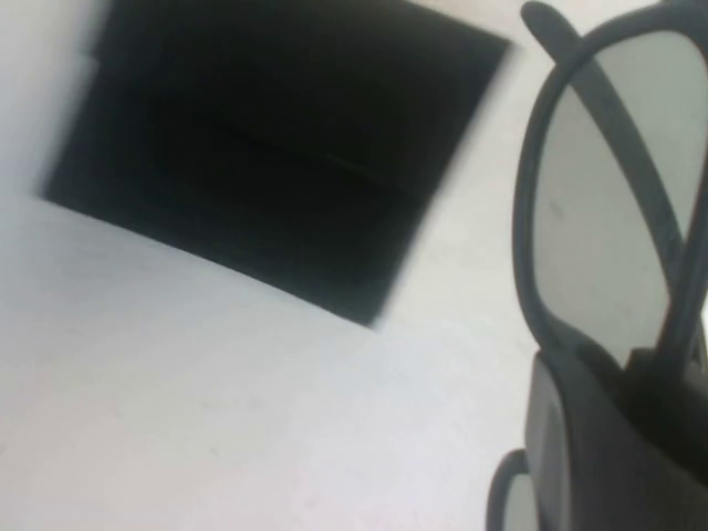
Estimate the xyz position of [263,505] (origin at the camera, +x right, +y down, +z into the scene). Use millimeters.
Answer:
(-40, 116, 335)

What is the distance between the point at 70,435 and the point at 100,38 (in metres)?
0.198

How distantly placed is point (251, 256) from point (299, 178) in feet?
0.144

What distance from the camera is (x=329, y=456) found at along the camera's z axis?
1.074 feet

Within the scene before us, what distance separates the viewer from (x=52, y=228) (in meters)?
0.333

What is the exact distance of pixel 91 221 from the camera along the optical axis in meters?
0.330

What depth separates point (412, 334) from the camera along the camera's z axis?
31.5cm

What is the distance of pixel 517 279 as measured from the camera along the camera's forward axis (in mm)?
307

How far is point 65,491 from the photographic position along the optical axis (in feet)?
1.143

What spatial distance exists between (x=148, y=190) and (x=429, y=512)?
0.678 ft

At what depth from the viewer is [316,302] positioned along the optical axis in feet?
1.047

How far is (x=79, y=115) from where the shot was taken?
0.325 metres

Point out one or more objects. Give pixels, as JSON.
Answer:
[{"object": "glasses", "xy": [603, 210]}]

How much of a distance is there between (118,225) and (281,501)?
0.159m

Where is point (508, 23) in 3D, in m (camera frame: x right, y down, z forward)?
(0.073, -0.111, 0.298)
